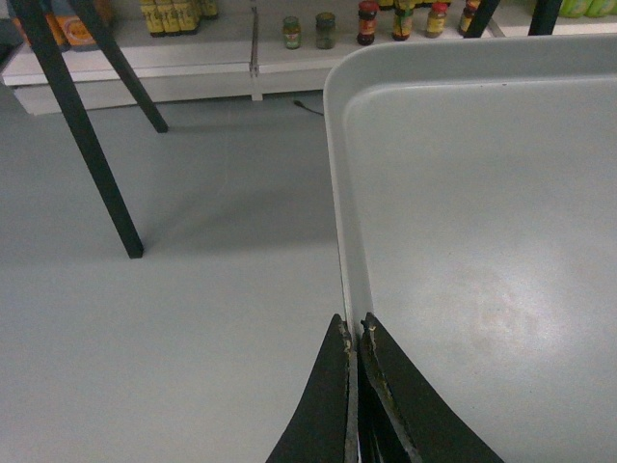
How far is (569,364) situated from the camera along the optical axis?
0.103 meters

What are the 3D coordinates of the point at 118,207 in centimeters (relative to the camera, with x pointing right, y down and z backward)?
(-49.6, -7.5, -97.3)

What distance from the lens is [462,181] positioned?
0.143 m

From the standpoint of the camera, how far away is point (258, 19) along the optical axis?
155.6 centimetres

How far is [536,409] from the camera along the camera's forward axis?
0.097 m

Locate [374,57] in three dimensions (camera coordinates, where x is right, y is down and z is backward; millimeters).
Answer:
(25, -77, -166)

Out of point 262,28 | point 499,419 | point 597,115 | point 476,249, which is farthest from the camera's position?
point 262,28

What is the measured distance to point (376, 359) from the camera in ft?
0.260

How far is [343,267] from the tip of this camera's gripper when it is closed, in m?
0.022

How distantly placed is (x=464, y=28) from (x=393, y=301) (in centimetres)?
159.7

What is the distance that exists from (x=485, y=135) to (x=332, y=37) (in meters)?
1.393

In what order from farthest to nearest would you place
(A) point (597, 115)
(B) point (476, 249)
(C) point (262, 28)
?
1. (C) point (262, 28)
2. (A) point (597, 115)
3. (B) point (476, 249)

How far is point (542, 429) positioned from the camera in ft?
0.310

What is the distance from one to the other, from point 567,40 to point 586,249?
9.6 centimetres

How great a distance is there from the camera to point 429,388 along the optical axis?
71 mm

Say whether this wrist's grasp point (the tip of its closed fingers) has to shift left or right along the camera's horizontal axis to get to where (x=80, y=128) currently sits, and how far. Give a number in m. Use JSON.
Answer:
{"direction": "left", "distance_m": 0.524}

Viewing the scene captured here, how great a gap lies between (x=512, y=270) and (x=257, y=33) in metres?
1.615

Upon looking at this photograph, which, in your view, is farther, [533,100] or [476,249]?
[533,100]

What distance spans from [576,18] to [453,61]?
5.946 ft

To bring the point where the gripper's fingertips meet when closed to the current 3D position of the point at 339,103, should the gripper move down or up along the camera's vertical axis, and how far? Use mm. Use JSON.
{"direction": "up", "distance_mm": 79}

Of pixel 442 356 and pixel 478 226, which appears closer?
pixel 442 356

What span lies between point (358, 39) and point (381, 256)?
58.72 inches

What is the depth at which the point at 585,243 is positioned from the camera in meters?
0.123

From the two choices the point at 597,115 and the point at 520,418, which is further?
the point at 597,115

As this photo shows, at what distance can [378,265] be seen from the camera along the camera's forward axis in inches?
4.78

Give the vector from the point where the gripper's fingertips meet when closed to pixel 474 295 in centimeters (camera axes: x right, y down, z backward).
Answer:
(3.9, -0.5, -1.5)

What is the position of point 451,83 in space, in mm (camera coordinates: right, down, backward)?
(61, -69, -173)
